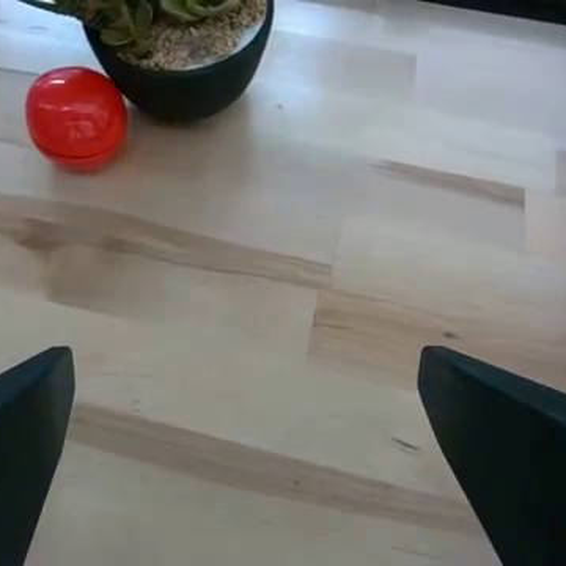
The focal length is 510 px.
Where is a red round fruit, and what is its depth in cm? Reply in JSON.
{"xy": [77, 112], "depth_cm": 26.7}
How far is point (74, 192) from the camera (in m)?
0.293
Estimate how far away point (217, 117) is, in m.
0.313
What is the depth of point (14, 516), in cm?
8.0
